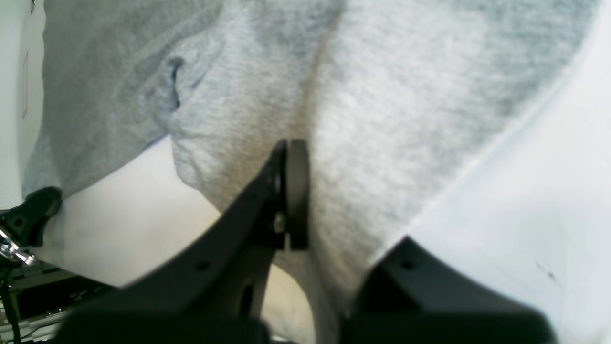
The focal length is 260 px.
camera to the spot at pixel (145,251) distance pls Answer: Roughly 10 inches
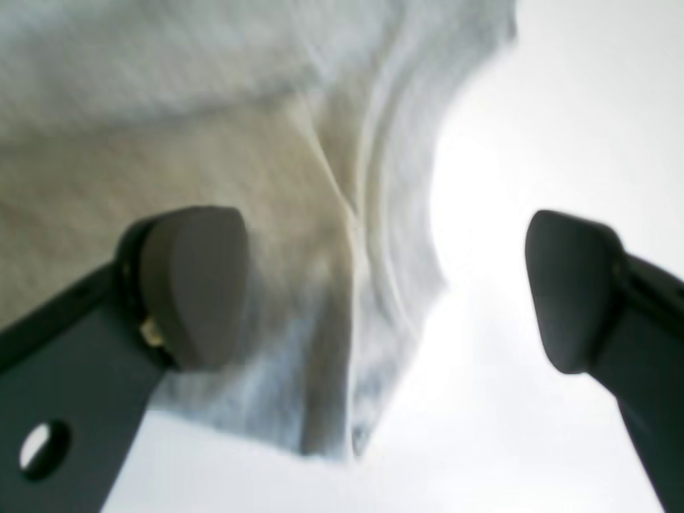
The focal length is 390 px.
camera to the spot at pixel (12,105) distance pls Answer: Roughly 6 inches
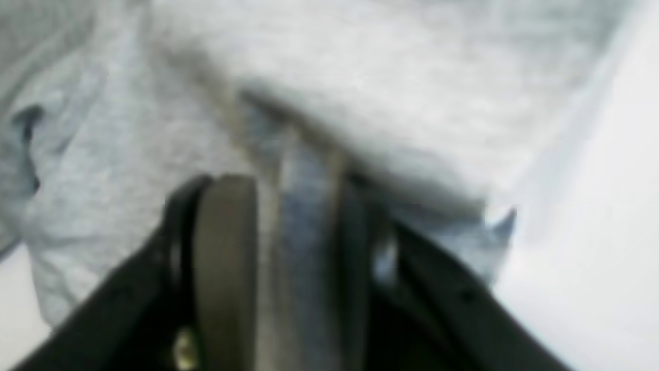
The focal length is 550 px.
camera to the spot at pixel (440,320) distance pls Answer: Roughly 3 inches
